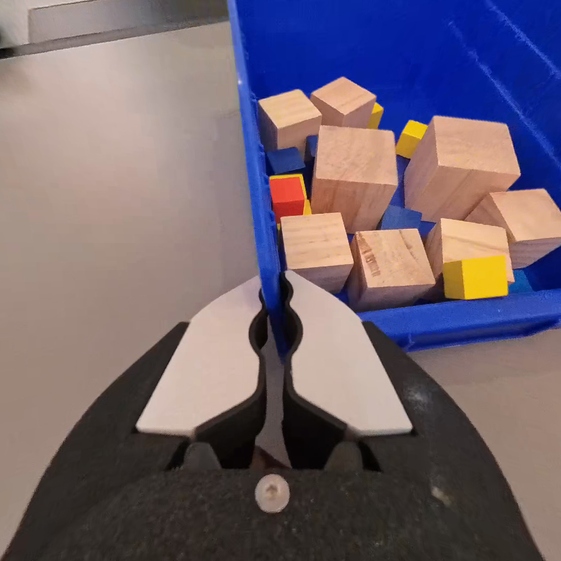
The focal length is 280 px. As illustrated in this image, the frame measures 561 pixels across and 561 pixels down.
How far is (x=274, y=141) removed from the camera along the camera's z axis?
0.743 ft

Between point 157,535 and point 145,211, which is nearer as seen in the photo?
point 157,535

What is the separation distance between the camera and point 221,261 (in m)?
0.210

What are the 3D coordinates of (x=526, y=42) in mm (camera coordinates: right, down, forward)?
(171, -164, 210)

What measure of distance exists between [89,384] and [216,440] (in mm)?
145

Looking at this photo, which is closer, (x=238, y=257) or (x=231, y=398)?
(x=231, y=398)

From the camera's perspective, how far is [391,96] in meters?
0.303

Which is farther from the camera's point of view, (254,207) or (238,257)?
(238,257)

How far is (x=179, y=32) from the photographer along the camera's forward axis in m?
0.370

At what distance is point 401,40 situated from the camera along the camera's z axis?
279mm

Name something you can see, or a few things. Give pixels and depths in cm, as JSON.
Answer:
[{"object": "dark recessed strip", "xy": [122, 12], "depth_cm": 39.1}, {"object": "grey table", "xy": [86, 198], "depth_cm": 23.6}, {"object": "blue box", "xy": [431, 45], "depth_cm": 28.1}]

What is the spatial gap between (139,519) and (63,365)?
0.560 ft

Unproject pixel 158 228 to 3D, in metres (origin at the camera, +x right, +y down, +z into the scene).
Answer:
(-0.096, -0.040, 0.223)

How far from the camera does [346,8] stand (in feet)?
0.841

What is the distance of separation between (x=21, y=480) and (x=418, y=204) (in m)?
0.297

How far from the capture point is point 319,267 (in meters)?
0.161

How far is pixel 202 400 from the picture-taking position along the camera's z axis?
0.220ft

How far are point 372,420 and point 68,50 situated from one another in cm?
49.4
